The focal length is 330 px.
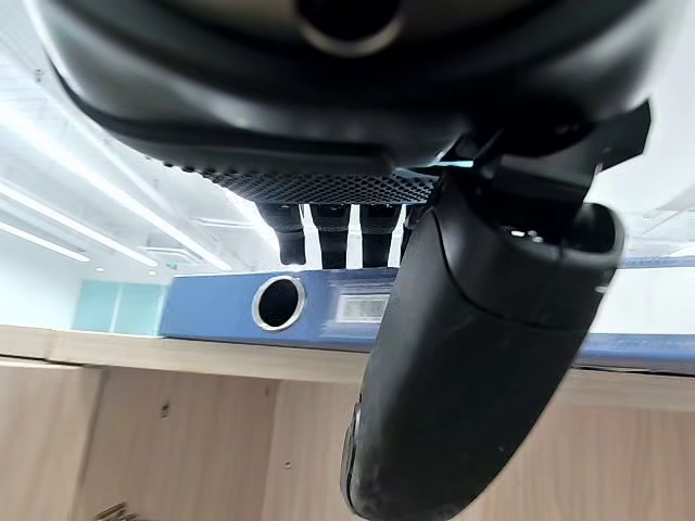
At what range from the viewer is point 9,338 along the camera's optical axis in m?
0.199

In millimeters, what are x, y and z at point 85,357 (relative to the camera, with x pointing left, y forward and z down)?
(163, 194, 49)

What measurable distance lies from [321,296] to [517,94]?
13.3 centimetres

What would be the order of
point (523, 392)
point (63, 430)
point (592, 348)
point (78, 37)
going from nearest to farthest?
1. point (78, 37)
2. point (523, 392)
3. point (592, 348)
4. point (63, 430)

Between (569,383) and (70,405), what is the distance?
253mm

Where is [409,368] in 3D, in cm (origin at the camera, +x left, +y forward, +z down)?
(-0.9, 6.6, 1.9)

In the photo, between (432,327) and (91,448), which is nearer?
(432,327)

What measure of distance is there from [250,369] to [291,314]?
0.038 metres

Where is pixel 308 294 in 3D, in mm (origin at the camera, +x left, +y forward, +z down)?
(28, 171, 11)

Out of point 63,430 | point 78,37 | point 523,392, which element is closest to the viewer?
point 78,37

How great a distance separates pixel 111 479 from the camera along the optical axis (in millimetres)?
199

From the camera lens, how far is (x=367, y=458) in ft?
0.280

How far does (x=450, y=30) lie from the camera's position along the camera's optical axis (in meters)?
0.041

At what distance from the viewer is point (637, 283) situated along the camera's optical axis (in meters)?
0.132

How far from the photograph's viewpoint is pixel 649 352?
0.415 ft

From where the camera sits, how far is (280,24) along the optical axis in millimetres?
41

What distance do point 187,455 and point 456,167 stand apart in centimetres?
32.2

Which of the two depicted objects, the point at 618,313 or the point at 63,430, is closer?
the point at 618,313

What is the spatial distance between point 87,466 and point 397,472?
204 mm

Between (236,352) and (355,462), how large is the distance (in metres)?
0.112

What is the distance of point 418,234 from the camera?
0.067m

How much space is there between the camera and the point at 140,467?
0.731 feet
